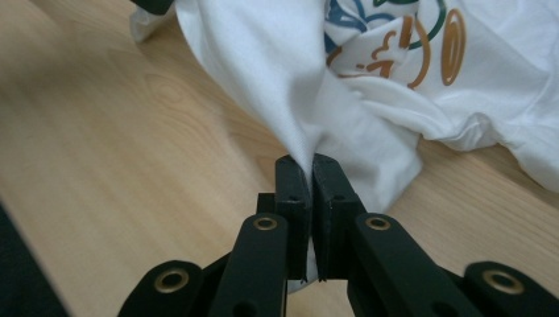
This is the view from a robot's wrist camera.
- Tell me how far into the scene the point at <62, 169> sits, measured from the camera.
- 20.1 cm.
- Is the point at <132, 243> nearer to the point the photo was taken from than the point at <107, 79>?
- Yep.
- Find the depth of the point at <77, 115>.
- 22.4 cm.
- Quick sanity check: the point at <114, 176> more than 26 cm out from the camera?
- Nope.
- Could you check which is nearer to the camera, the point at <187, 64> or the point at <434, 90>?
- The point at <434, 90>.
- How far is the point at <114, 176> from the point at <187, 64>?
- 10.7 cm.
